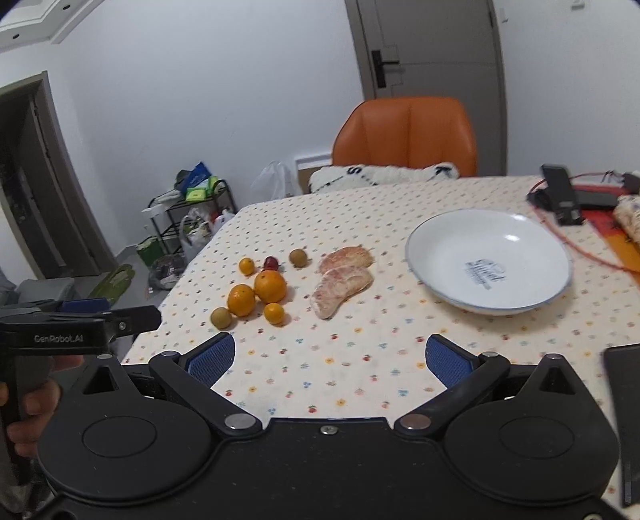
Prompt: Please give distance of the spot at [387, 288] from the empty white plate at [487, 260].
A) 0.29 m B) 0.60 m C) 0.14 m D) 0.07 m
Response: C) 0.14 m

Prompt: How far does the camera sit from the empty white plate at [487, 260]?
A) 0.74 m B) 0.35 m
Response: B) 0.35 m

Prompt: So how far away from us is the spot at [477, 134] in this picture?
A) 2.33 m B) 1.57 m C) 1.05 m
Response: B) 1.57 m

Prompt: is the spot at [413, 158] behind the spot at [105, 127] depth-wise
A) No B) Yes
Response: A) No

Prompt: If I drew a straight line from the spot at [105, 127] to the spot at [477, 134], how long would it be?
A) 5.45 m B) 2.74 m
Response: B) 2.74 m

Prompt: Camera-to-spot at [301, 35] range?
A) 1.36 m B) 2.51 m
Response: A) 1.36 m

